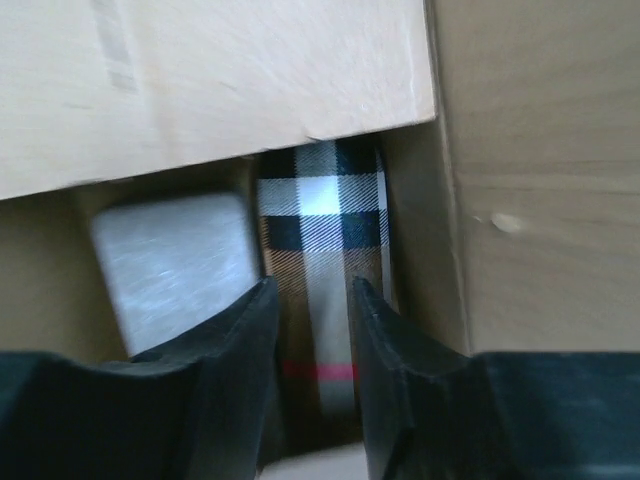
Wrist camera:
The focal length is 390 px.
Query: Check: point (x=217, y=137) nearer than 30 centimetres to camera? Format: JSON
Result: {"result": true}
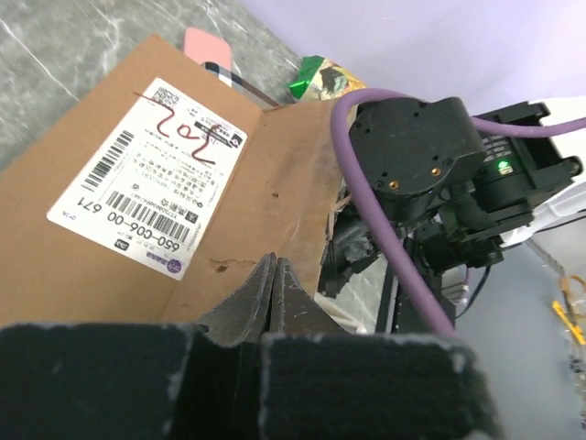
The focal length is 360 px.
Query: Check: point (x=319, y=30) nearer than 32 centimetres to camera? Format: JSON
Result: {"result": false}
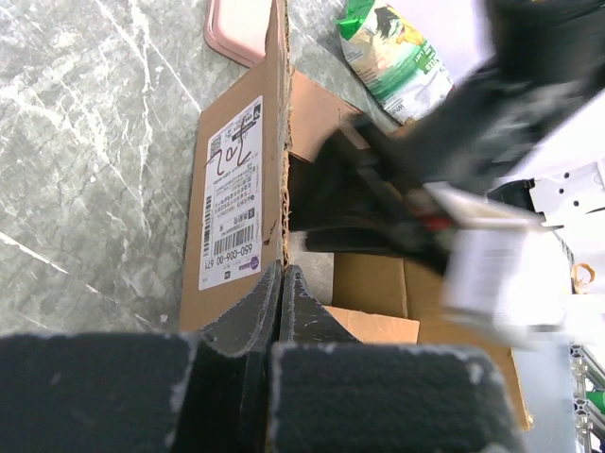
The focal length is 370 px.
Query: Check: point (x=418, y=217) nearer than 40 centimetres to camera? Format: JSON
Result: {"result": true}
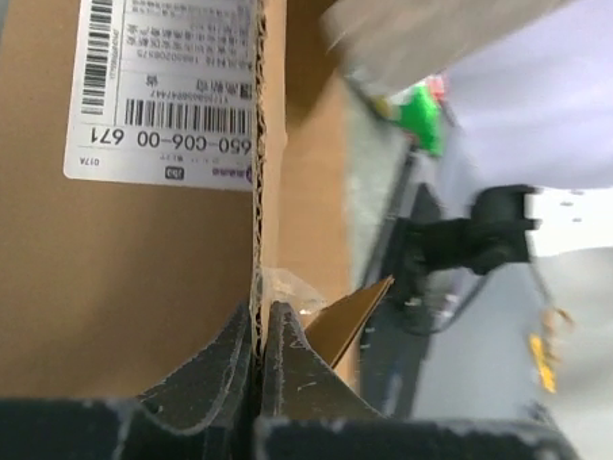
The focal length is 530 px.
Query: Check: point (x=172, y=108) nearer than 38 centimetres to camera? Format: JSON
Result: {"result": true}
